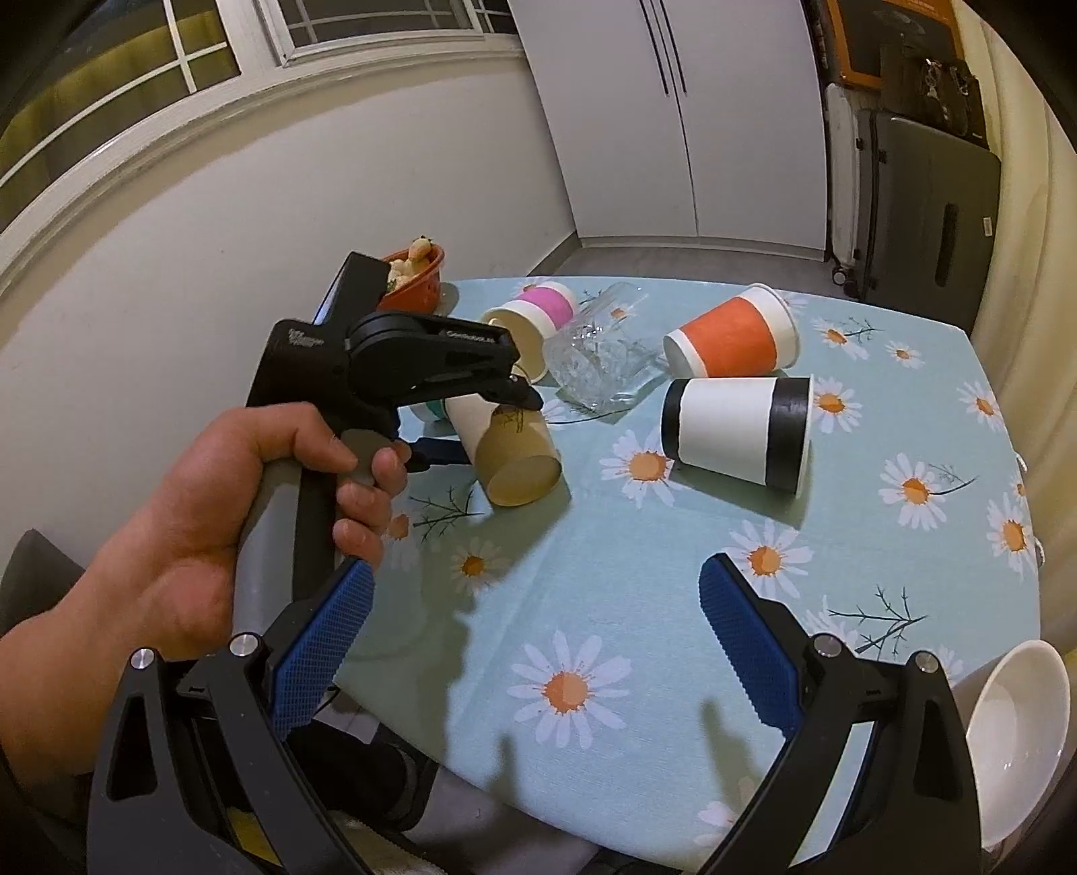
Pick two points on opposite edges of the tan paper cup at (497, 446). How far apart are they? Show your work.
True size ≈ 5.2 cm
Endpoints: (471, 459), (545, 423)
Apparent size = √((545 − 471)² + (459 − 423)²) = 82 px
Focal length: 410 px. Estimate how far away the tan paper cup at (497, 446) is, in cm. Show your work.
Distance from the camera = focal length × true size ÷ apparent size = 410 × 5.2 ÷ 82 = 26.0 cm
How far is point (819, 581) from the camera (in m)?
0.19
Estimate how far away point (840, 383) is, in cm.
27.2
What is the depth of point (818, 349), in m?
0.30
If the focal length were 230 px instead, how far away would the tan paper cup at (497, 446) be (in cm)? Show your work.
Distance from the camera = focal length × true size ÷ apparent size = 230 × 5.2 ÷ 82 = 14.6 cm
